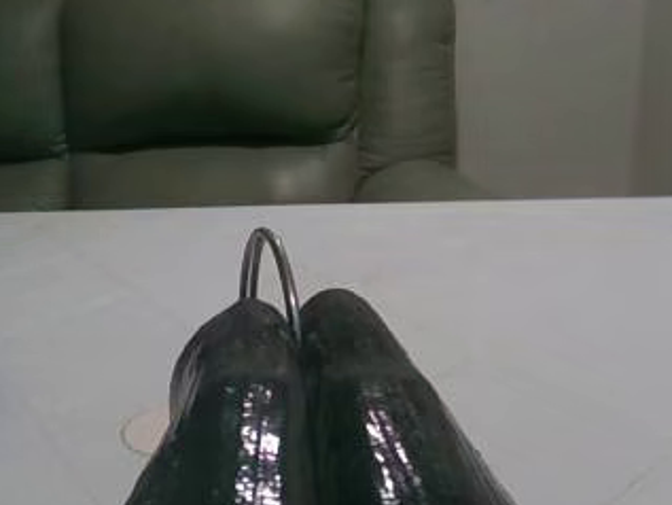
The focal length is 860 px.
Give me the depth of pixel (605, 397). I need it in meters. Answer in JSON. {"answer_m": 0.412}
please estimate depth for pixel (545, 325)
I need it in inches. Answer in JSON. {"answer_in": 19.4}
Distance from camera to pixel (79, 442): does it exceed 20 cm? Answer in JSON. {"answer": true}
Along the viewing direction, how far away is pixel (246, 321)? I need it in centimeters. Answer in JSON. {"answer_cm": 9.2}
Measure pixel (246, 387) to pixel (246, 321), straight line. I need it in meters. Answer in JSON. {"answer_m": 0.020}
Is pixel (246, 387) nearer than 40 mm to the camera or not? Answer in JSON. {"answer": false}
